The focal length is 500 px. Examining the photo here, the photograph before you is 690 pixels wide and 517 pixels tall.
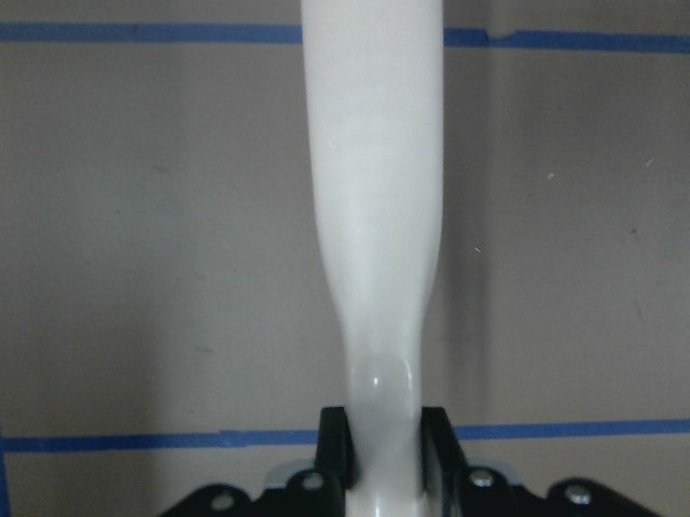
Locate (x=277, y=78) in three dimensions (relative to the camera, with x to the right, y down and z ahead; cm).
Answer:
(-4.1, -9.9, 27.7)

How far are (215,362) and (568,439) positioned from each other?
234 millimetres

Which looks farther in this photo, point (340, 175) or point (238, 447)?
point (238, 447)

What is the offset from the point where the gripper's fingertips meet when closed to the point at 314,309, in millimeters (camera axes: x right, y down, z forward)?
(-33, -27, 142)

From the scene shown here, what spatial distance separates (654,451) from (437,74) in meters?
0.334

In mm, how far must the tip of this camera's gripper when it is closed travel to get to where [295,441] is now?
172

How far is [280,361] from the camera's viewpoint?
306 millimetres

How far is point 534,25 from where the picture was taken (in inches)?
11.04

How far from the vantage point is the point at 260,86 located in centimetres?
27.8

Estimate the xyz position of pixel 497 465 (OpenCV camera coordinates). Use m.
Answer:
(0.096, 0.138, 0.326)

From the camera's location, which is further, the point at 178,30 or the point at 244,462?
the point at 244,462

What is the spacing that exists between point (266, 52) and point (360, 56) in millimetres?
186

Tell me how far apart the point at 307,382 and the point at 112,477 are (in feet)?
0.451

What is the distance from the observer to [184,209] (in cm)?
28.7

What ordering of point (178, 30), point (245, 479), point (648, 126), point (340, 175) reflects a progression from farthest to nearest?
point (245, 479), point (648, 126), point (178, 30), point (340, 175)

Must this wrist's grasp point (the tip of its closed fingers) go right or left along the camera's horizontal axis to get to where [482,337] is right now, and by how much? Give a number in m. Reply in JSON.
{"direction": "right", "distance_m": 0.071}

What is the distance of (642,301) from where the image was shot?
0.313 metres

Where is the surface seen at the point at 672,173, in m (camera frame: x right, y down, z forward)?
(0.194, -0.049, 0.300)

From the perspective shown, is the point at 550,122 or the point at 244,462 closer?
the point at 550,122

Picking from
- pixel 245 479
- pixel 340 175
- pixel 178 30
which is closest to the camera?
pixel 340 175

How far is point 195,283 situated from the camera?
29.5cm

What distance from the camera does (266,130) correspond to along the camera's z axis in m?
0.282

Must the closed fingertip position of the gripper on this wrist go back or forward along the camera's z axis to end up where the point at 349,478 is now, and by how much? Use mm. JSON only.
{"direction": "back", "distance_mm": 32}

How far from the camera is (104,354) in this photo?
30.0 cm

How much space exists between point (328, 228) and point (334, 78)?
34 mm

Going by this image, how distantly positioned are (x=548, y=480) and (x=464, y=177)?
0.690 feet

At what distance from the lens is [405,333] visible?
0.386 feet
